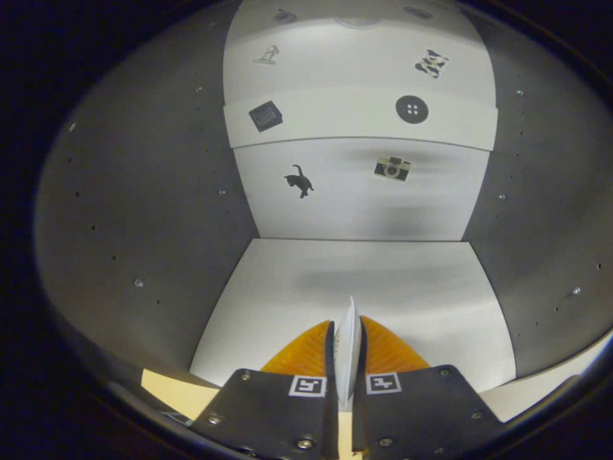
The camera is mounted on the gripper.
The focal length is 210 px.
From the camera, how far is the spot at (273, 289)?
Approximately 0.239 m.

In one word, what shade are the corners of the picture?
Black

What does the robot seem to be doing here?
It is holding a thin white object between its fingers in front of a metal surface with stickers on it.

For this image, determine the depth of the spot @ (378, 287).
I'd say 0.217 m.

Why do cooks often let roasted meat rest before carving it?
Resting lets the juices settle so that less of them run out when the meat is cut.

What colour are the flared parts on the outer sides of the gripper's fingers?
Yellowish orange

